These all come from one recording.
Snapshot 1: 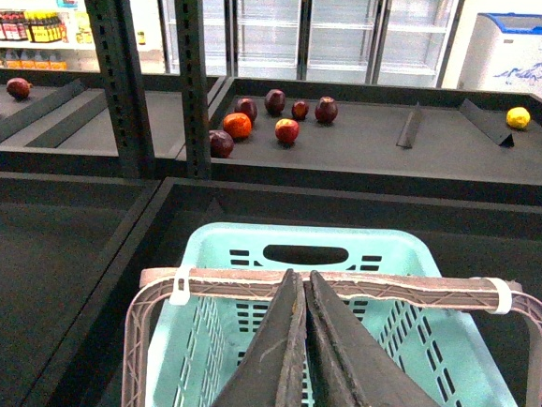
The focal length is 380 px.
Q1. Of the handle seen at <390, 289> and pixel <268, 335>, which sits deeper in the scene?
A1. Given the handle seen at <390, 289> and pixel <268, 335>, the farther one from the lens is the handle seen at <390, 289>.

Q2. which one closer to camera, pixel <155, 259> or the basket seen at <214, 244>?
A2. Of pixel <155, 259> and the basket seen at <214, 244>, the shallower in depth is the basket seen at <214, 244>.

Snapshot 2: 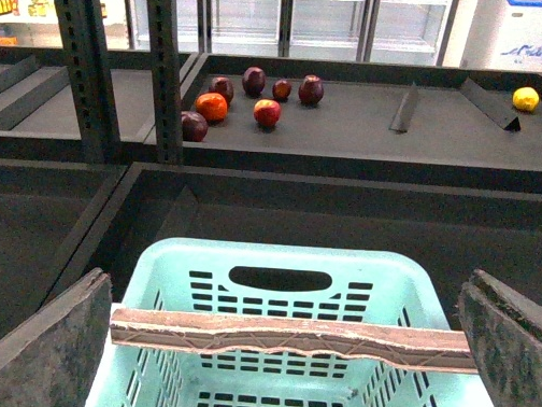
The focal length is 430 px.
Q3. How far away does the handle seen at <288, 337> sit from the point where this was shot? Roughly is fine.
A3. The estimated depth of the handle seen at <288, 337> from the camera is 0.22 m.

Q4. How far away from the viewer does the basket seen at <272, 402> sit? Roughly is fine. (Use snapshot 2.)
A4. Measured from the camera, the basket seen at <272, 402> is 0.50 m away.

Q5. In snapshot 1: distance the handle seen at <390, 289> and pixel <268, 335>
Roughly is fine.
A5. The distance of the handle seen at <390, 289> from pixel <268, 335> is about 0.18 m.

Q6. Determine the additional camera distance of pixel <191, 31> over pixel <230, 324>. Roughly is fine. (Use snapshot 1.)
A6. The additional distance from the camera to pixel <191, 31>, beyond pixel <230, 324>, is 0.12 m.

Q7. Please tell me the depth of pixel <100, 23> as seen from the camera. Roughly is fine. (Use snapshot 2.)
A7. Along the camera's viewing axis, pixel <100, 23> is 0.73 m out.

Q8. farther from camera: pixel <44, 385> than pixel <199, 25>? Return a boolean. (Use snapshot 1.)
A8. false

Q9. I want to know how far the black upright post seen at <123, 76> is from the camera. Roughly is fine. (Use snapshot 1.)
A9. The estimated depth of the black upright post seen at <123, 76> from the camera is 0.70 m.

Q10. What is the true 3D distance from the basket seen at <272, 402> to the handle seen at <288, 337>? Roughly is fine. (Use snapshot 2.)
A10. The straight-line distance between the basket seen at <272, 402> and the handle seen at <288, 337> is 0.32 m.

